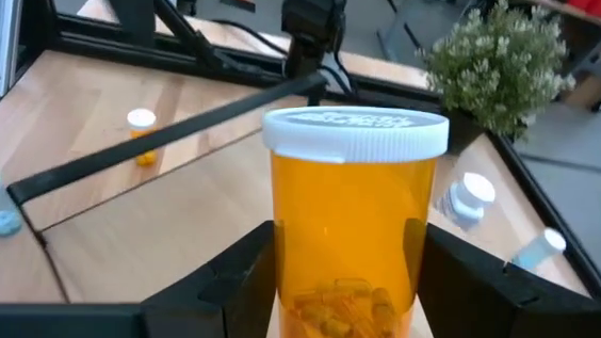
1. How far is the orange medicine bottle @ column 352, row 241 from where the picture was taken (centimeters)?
7.8 cm
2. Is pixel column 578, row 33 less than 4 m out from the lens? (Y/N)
Y
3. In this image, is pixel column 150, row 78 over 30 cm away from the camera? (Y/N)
Y
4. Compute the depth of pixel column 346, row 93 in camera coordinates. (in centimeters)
55.7 cm
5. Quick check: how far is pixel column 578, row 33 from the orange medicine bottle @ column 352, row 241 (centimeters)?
367.2 cm
